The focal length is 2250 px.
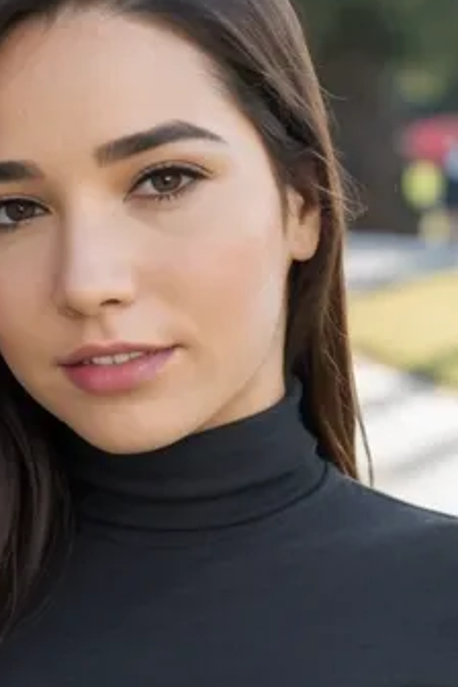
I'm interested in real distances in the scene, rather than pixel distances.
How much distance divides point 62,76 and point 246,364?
1.05 feet

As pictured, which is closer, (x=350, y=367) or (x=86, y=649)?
(x=86, y=649)

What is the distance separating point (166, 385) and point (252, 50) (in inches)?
12.0

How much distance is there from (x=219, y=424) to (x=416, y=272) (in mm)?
22960

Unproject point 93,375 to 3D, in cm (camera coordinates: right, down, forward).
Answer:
(-12, 3, 195)

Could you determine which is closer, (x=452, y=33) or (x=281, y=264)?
(x=281, y=264)

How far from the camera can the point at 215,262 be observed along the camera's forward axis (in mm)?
1955

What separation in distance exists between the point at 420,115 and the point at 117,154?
56.9 meters

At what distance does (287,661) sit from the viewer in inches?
73.4

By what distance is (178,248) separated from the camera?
1.94 m

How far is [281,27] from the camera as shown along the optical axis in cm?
206

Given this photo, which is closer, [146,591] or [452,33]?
[146,591]

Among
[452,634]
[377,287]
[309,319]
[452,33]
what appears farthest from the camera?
[452,33]

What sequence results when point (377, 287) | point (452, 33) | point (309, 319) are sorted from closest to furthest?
1. point (309, 319)
2. point (377, 287)
3. point (452, 33)

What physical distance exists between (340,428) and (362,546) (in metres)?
0.31

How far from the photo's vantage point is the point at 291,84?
2045 millimetres

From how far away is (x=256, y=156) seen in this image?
2.01 meters

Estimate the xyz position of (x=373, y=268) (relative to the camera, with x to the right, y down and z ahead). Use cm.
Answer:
(165, -85, 2578)

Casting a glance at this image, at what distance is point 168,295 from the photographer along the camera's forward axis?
1.94 metres

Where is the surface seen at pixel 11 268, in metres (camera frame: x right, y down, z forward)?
(-0.19, -0.06, 1.95)

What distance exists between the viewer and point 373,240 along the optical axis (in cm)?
3325

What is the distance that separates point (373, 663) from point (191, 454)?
1.00ft

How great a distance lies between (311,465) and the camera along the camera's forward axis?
2.12m
